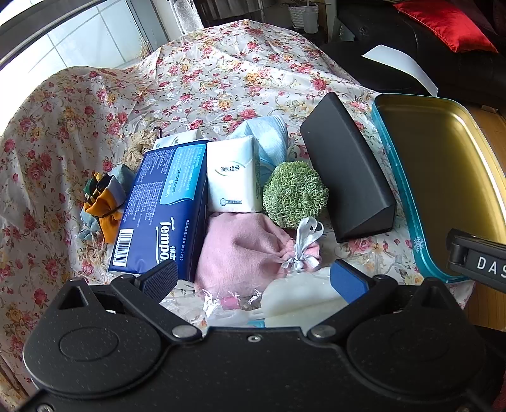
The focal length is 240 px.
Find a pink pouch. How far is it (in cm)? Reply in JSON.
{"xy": [240, 250], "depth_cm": 18.1}
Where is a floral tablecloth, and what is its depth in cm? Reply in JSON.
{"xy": [221, 73], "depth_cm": 43.3}
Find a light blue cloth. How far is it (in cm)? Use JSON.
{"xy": [269, 139], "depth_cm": 25.0}
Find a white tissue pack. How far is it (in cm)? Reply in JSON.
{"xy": [232, 174], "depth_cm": 21.8}
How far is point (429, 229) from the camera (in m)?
0.219
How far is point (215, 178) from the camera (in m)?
0.226
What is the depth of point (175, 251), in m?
0.187
